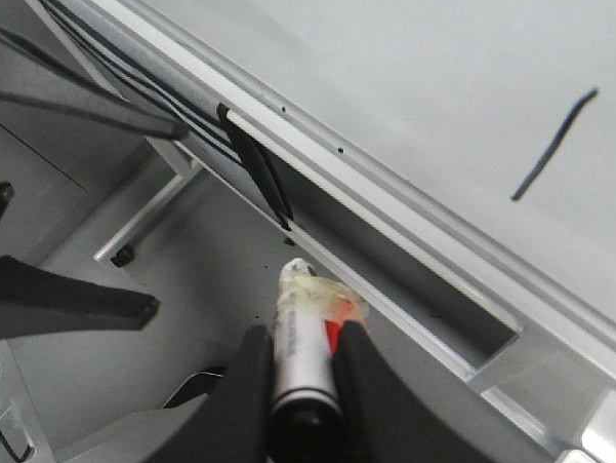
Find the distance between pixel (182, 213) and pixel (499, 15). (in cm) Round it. Approximately 126 cm.
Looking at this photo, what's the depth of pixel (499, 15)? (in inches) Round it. Roughly 6 in.
